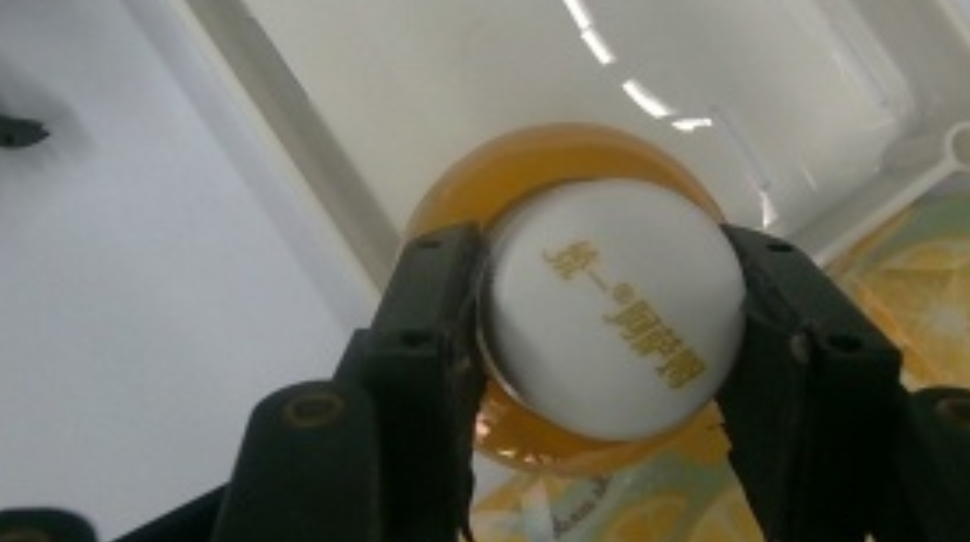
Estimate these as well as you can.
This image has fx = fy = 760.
Ignore everything else; how wide is the white cap @ (611,298)? (in cm)
=> 3
